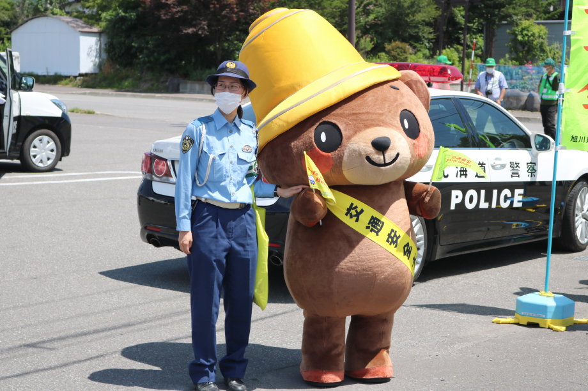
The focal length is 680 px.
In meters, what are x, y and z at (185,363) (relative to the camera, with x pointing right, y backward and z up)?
(-0.68, -4.26, -1.06)

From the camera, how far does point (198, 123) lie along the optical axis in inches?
148

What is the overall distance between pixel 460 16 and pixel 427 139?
128 feet

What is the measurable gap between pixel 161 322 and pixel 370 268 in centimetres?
198

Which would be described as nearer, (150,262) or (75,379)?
(75,379)

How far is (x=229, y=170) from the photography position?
12.4 ft

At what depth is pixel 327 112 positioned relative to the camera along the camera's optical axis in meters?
3.80

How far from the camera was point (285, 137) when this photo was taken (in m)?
3.84

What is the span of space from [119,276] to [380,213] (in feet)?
10.6

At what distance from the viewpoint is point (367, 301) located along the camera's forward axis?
3.73 meters

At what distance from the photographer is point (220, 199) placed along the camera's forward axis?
3.71 metres

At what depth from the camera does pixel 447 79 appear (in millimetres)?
9109

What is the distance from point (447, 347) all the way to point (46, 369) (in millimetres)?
2583

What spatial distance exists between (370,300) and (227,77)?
4.79 feet

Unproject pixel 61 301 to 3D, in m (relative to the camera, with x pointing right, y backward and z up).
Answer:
(-1.86, -5.44, -0.85)

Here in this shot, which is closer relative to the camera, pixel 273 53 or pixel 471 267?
pixel 273 53

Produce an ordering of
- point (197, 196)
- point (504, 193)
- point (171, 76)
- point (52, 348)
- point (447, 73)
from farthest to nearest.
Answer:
point (171, 76), point (447, 73), point (504, 193), point (52, 348), point (197, 196)

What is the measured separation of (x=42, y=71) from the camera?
46.4m

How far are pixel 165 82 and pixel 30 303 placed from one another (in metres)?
36.2

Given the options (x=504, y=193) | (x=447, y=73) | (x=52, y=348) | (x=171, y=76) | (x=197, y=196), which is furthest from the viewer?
(x=171, y=76)

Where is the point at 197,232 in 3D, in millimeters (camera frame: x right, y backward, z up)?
(-525, -3699, -204)

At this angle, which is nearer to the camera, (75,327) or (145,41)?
(75,327)

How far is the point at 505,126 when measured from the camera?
6633 mm
